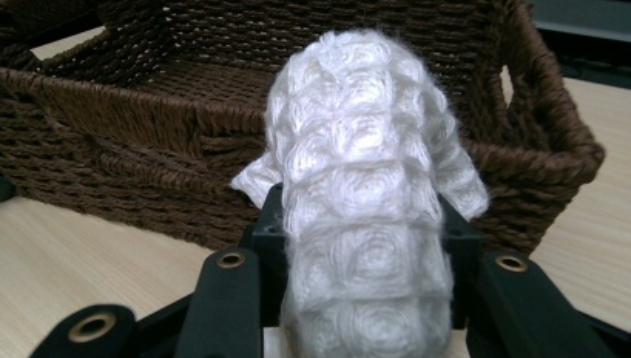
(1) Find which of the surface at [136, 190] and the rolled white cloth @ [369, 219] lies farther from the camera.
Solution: the surface at [136, 190]
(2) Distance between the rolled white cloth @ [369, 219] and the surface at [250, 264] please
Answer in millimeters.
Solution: roughly 26 millimetres
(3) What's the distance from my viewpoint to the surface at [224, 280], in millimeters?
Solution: roughly 63 millimetres
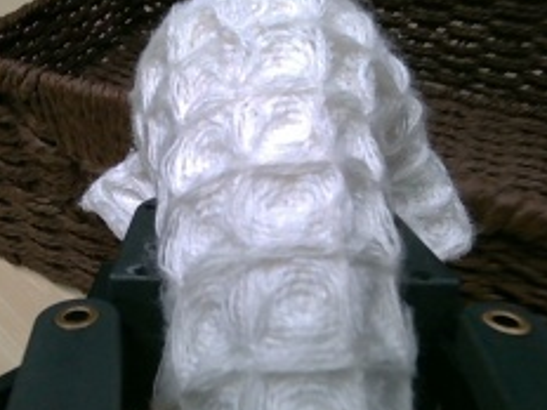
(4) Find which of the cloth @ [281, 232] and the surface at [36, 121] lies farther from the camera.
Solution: the surface at [36, 121]
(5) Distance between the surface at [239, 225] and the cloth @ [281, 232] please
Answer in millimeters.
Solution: roughly 6 millimetres
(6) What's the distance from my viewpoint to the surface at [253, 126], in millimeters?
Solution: roughly 70 millimetres
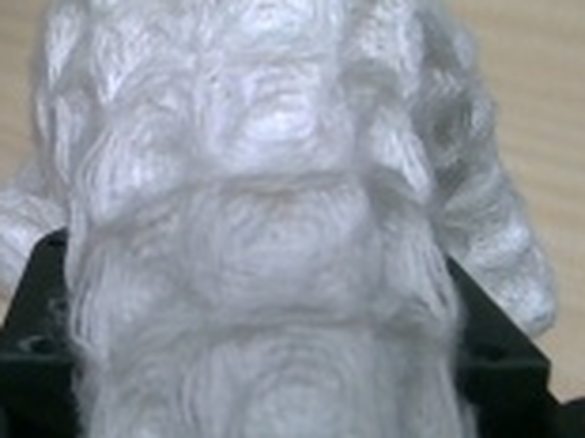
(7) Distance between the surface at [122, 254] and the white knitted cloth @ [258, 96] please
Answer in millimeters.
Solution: roughly 18 millimetres
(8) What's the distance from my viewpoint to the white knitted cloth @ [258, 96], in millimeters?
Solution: roughly 71 millimetres
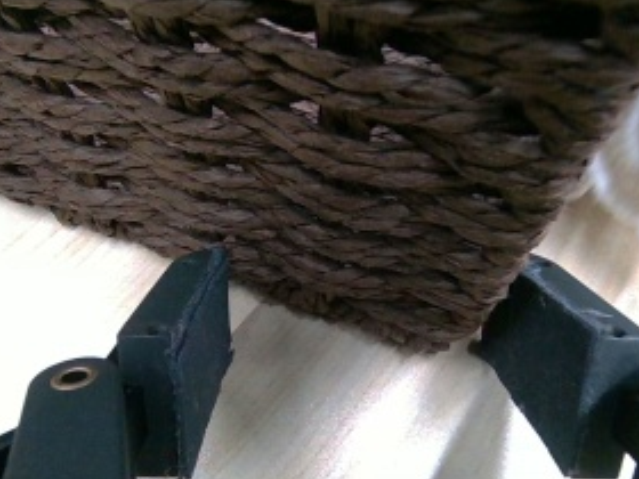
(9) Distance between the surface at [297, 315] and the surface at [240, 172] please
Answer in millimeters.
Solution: roughly 36 millimetres
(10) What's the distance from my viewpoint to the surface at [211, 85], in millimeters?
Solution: roughly 66 millimetres
